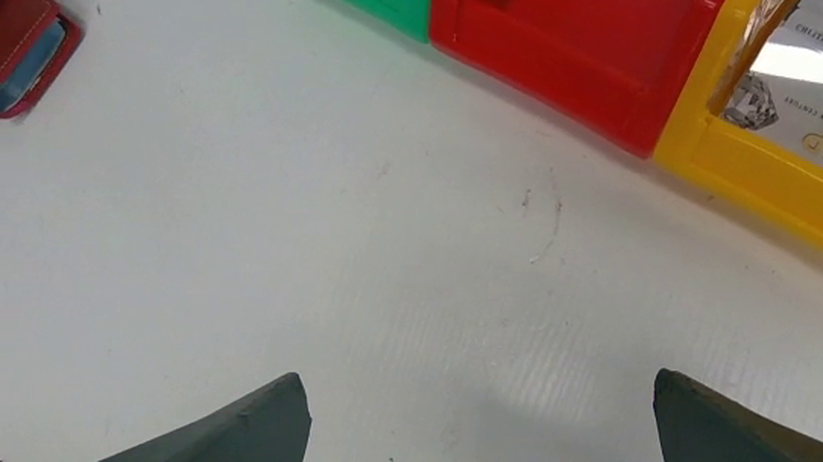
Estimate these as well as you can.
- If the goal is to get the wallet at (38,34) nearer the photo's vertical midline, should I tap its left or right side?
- left
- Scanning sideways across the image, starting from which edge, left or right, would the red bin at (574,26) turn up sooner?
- right
